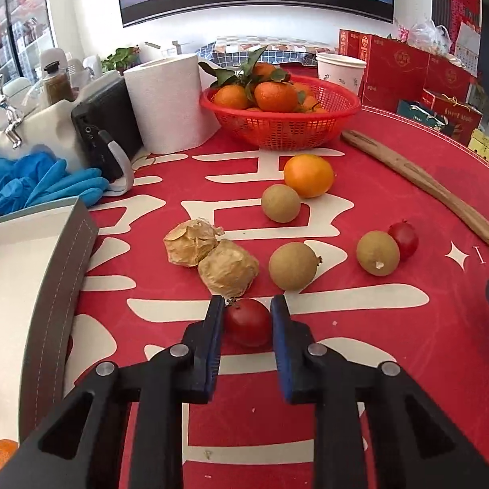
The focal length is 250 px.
Please work out how wide the brown round fruit near 293,266 is. (Unit: cm) Just the number. 2.6
Which one is closer to the lens, the red basket near 281,131 or the red tablecloth near 433,369, in this image? red tablecloth
